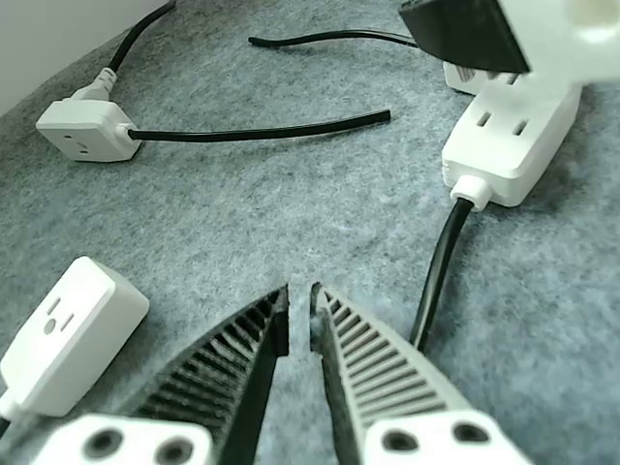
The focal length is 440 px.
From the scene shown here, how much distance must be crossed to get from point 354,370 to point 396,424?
0.061 feet

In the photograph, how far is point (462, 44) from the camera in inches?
4.56

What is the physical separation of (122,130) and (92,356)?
0.117 m

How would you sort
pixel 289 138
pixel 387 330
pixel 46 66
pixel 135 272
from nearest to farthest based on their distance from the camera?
pixel 387 330 → pixel 135 272 → pixel 289 138 → pixel 46 66

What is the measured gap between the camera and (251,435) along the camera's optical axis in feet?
0.307

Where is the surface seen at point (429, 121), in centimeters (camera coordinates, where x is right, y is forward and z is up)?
(5.0, 18.2, 4.6)

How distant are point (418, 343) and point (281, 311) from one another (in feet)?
0.131

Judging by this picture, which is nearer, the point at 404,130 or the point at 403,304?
the point at 403,304

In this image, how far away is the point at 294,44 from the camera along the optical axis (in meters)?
0.246

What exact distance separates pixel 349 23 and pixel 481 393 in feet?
0.688

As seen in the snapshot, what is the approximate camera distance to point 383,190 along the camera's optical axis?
0.546 ft

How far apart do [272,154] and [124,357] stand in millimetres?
104

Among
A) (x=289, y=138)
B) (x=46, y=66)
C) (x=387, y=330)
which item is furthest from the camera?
(x=46, y=66)

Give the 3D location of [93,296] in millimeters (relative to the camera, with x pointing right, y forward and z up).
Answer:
(-71, 145, -21)

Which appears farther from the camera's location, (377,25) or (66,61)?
(66,61)

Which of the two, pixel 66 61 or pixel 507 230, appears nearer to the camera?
pixel 507 230

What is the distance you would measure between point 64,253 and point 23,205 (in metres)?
0.059

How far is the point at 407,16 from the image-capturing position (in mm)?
130

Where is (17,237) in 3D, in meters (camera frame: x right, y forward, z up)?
(-0.147, 0.222, -0.003)

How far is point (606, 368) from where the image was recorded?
0.111m

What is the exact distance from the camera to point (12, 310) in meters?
0.190

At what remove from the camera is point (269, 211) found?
0.178 m

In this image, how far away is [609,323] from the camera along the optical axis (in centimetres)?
11.7
